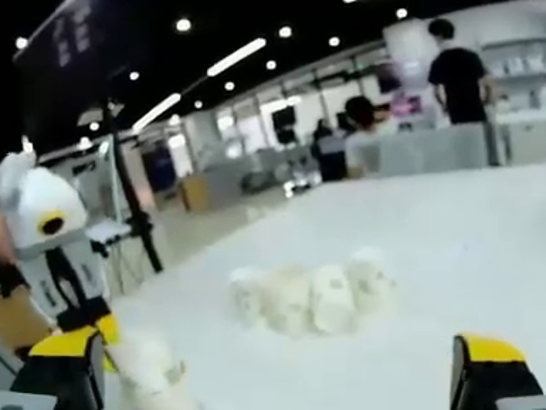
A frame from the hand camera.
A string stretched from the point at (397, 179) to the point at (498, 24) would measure 4.4 meters.
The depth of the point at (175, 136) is 5.1 meters.
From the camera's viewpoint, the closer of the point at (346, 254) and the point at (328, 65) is the point at (346, 254).
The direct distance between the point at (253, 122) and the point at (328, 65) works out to 1.8 meters.
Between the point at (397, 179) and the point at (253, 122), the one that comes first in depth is the point at (397, 179).
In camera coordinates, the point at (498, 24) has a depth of 3.0 meters.
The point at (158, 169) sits 5.1 meters from the camera.
